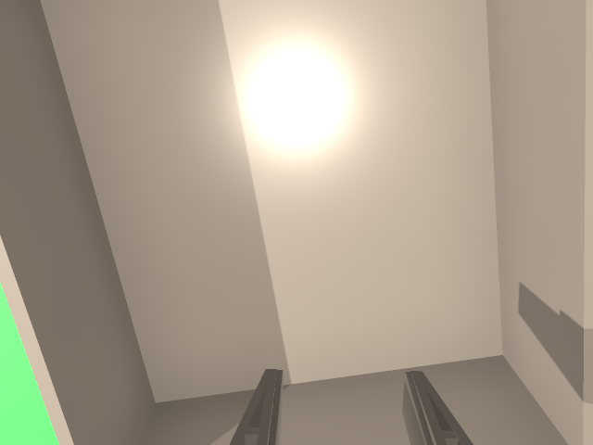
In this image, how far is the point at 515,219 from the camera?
9.54 inches

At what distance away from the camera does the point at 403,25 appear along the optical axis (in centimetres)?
24.0

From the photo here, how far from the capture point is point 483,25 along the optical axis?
24.0 cm

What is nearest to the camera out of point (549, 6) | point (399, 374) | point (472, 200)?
point (549, 6)

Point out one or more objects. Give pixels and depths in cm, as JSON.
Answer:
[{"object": "bin", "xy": [300, 214], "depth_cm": 26.8}]

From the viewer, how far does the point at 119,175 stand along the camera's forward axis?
262 mm

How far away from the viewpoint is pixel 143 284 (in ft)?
0.92

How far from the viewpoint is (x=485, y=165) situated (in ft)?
0.85

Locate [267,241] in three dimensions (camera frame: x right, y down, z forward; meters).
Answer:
(-0.016, 0.011, 0.273)

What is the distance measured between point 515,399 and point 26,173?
0.26 m

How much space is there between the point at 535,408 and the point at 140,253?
223 millimetres

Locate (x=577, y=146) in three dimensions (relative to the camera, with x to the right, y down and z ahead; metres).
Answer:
(0.101, -0.027, 0.176)

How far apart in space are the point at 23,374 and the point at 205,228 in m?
0.15

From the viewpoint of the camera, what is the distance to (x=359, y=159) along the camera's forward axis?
259 millimetres

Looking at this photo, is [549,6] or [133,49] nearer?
[549,6]

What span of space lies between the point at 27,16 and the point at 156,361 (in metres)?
0.20

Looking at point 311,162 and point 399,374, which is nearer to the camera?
point 311,162

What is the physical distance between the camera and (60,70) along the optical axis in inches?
9.72
